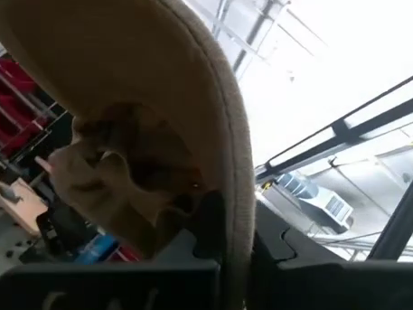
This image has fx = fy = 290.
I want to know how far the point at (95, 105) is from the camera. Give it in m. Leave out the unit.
0.16

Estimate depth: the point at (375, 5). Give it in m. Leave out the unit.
2.03

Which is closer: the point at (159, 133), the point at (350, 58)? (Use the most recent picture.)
point at (159, 133)

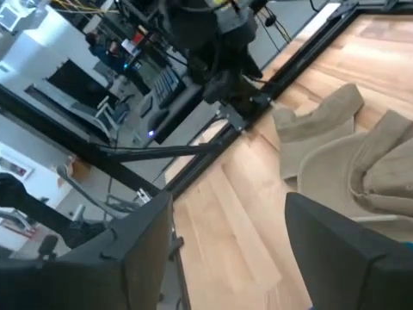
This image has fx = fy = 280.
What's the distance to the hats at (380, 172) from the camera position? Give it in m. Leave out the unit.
0.39

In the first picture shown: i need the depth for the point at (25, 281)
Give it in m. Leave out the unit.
0.03

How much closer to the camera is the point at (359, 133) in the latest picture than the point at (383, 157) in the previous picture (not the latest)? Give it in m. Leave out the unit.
2.19

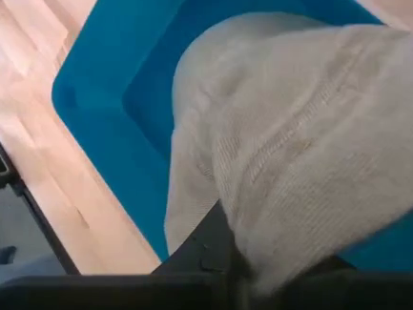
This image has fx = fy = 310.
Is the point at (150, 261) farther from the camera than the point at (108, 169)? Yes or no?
Yes

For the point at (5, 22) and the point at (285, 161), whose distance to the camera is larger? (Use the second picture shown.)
point at (5, 22)

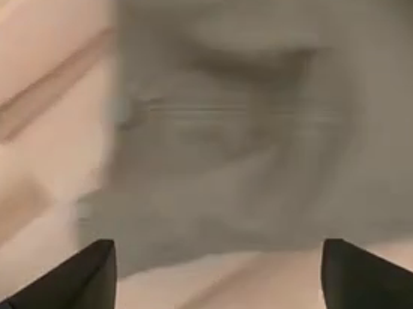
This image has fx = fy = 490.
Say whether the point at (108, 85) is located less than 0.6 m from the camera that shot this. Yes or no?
Yes

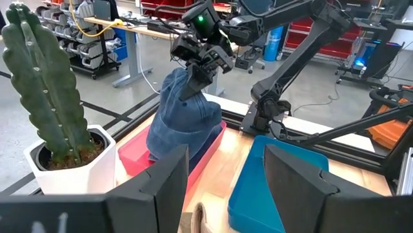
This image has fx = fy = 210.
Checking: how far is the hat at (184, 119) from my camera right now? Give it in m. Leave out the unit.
0.45

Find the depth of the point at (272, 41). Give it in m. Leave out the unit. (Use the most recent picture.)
4.12

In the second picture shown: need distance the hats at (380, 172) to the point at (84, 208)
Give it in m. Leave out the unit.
2.28

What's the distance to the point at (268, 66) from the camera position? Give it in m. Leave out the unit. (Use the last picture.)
4.03

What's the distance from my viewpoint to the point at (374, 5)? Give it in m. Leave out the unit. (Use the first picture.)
2.03

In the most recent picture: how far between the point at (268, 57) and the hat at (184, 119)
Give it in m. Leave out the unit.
4.23

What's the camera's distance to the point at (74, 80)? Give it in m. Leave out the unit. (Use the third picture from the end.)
0.26

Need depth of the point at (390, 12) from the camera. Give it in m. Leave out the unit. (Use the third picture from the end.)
0.19

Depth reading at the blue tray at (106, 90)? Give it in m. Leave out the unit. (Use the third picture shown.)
0.29

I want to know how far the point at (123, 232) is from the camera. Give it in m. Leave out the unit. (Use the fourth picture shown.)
0.28

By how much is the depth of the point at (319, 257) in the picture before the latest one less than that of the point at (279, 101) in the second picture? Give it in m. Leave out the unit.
0.46

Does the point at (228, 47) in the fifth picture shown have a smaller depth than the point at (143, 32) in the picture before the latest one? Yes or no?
No

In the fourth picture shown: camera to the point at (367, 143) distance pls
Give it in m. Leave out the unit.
0.23

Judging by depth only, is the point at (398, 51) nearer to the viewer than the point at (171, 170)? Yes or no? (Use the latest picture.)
No

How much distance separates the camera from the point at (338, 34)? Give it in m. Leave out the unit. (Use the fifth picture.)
0.52

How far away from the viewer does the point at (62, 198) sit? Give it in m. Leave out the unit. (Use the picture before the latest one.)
0.28

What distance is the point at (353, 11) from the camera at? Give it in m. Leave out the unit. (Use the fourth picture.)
0.23

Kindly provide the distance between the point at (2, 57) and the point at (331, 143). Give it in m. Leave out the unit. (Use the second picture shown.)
5.55

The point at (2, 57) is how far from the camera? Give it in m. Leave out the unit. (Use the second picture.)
4.47

